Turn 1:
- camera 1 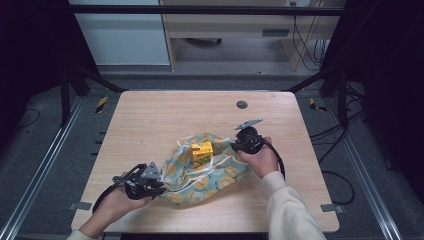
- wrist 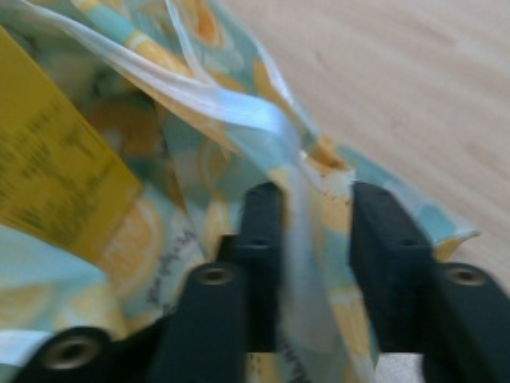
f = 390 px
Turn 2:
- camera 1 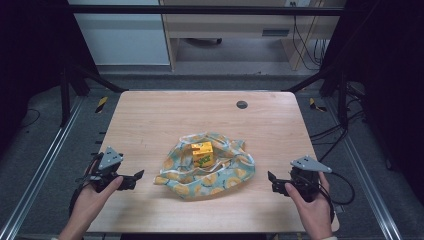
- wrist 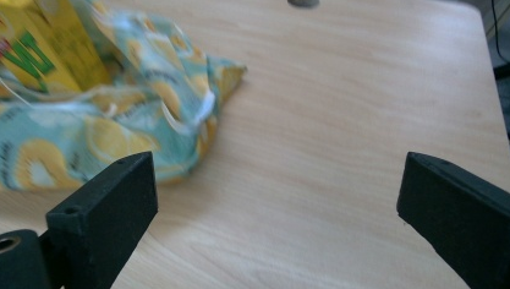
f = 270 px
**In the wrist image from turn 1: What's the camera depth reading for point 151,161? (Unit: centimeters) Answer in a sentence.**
The range from the camera to point 151,161 is 18.7 cm.

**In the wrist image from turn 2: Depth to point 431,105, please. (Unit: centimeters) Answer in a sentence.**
The depth of point 431,105 is 27.4 cm.

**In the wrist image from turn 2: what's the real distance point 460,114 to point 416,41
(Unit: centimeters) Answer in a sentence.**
The straight-line distance between point 460,114 and point 416,41 is 12.7 cm.

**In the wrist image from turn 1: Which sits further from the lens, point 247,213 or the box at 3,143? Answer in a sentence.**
Between the box at 3,143 and point 247,213, the one lying at greater depth is the box at 3,143.

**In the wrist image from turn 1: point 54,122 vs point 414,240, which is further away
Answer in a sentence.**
Seen from the camera, of point 54,122 and point 414,240 the further one is point 54,122.

